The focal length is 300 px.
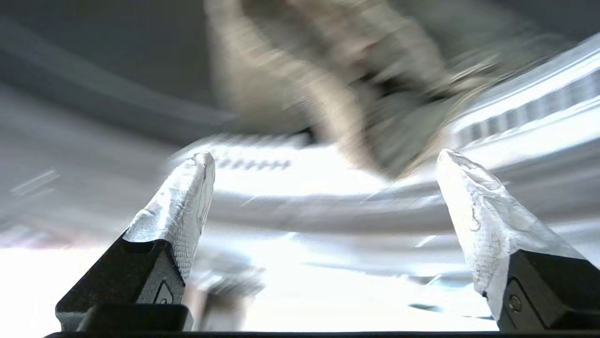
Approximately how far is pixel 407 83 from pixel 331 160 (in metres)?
0.071

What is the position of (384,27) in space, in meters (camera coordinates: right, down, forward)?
(0.044, -0.076, 0.163)

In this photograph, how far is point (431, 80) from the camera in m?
0.176

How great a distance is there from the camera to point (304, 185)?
223 millimetres

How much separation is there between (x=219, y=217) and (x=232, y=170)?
0.172 ft

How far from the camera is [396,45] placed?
0.551 ft

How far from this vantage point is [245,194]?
23.2 centimetres

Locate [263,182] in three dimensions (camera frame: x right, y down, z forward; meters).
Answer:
(-0.029, 0.010, 0.232)

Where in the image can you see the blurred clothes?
(356, 85)

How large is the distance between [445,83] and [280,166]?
123 millimetres

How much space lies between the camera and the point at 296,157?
0.229 metres

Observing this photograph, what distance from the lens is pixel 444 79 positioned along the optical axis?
6.91 inches

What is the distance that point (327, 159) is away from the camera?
0.218 m

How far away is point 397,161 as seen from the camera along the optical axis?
194mm
